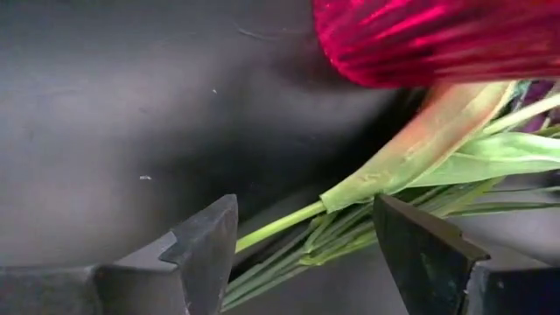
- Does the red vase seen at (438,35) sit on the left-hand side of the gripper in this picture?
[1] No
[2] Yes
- [1]
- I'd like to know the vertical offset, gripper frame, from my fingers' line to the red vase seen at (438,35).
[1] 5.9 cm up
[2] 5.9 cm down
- [1]
